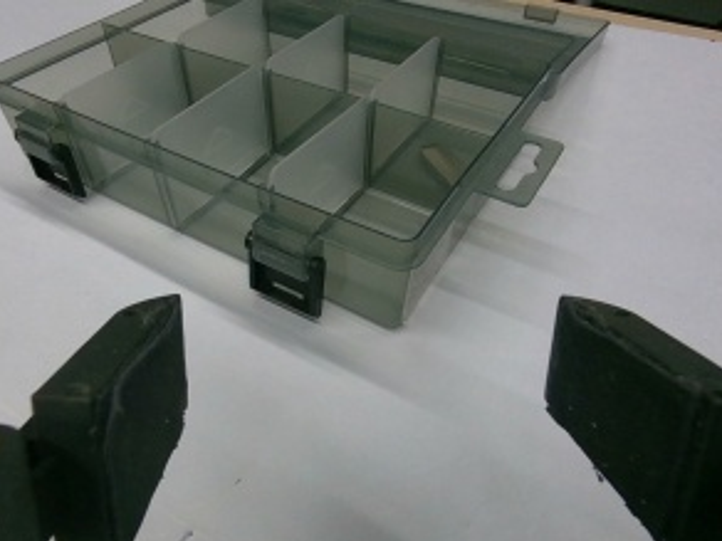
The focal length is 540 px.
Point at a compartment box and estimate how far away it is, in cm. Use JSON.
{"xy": [297, 127], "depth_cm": 22.7}
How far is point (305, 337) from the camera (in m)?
0.177
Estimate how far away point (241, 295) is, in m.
0.190
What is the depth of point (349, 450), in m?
0.151
